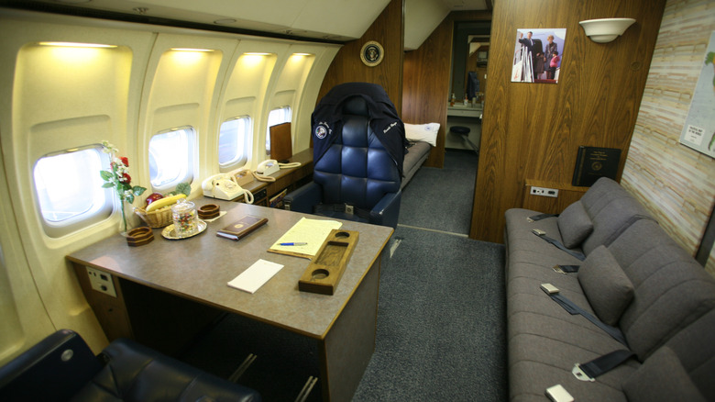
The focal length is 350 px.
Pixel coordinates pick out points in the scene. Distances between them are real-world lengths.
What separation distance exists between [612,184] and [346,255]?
2.42 meters

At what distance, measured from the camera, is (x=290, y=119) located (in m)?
4.51

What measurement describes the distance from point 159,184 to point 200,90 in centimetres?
80

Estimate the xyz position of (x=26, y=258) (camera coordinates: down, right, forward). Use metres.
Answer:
(0.30, -1.72, 1.83)

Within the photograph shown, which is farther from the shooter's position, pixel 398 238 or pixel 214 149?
pixel 398 238

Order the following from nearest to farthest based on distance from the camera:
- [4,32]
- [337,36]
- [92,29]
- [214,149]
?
[4,32], [92,29], [214,149], [337,36]

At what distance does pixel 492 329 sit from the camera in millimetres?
2639

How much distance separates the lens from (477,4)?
18.0 ft

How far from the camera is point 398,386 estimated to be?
2.16m

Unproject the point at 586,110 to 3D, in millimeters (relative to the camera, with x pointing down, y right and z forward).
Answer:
(-824, 2087, 3221)

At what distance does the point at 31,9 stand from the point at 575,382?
111 inches

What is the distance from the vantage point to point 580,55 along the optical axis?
10.2 ft

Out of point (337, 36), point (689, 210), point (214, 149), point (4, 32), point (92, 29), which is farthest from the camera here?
point (337, 36)

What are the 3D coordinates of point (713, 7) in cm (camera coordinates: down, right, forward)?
(-116, 215, 213)

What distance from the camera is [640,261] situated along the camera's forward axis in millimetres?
2012

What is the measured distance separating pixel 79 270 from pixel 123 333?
45cm

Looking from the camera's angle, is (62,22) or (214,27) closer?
(62,22)

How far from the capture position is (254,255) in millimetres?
1958

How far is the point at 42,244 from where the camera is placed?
6.19 ft

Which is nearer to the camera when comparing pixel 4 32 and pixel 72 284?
pixel 4 32

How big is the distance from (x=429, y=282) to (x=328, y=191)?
49.6 inches

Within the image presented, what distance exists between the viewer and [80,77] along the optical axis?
1.92 m

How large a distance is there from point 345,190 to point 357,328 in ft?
5.23
